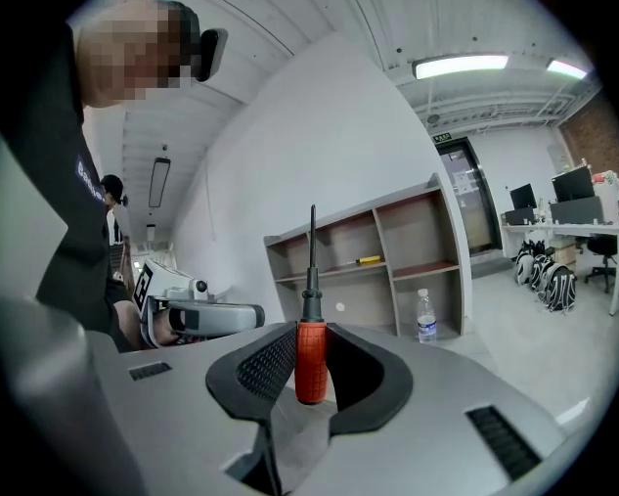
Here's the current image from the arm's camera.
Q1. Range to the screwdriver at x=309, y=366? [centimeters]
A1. 9.4 cm

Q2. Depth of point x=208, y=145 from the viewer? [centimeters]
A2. 141.5 cm

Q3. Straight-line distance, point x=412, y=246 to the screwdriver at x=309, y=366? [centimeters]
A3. 62.6 cm

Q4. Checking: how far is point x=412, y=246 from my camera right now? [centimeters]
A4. 54.1 cm

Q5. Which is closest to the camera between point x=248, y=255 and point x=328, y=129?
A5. point x=328, y=129

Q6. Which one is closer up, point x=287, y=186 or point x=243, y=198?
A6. point x=287, y=186

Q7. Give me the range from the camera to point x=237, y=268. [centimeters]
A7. 122.4 cm

